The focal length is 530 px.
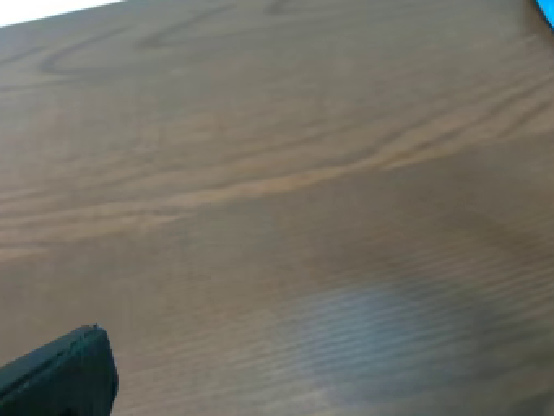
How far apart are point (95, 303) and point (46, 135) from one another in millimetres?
196

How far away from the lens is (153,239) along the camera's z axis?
394mm

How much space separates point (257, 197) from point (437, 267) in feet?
0.47

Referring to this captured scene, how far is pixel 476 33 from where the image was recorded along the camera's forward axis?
1.509 feet

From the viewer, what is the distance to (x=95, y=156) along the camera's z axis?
465 millimetres

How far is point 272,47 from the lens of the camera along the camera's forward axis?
512mm

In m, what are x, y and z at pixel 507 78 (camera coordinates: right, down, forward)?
(0.194, -0.109, 0.414)

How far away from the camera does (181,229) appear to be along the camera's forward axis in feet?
1.29

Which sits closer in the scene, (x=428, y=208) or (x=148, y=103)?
(x=428, y=208)

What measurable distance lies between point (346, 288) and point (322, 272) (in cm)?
2.1

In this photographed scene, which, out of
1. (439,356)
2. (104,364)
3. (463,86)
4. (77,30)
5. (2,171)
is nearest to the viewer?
(104,364)

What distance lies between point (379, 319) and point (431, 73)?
23.4cm

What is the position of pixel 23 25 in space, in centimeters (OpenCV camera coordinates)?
(-28.3, -20.8, 63.6)

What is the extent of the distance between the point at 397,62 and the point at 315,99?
0.08 metres

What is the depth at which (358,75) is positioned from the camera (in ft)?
1.50

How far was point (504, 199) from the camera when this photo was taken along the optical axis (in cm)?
34.3

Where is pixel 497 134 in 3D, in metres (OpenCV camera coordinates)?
(0.169, -0.056, 0.381)

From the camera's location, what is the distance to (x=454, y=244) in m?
0.33

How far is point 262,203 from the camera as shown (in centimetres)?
39.1

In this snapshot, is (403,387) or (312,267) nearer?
(403,387)

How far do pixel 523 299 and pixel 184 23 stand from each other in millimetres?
445

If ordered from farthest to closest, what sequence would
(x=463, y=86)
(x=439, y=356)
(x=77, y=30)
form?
(x=77, y=30) > (x=463, y=86) > (x=439, y=356)

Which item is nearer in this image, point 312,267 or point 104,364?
point 104,364
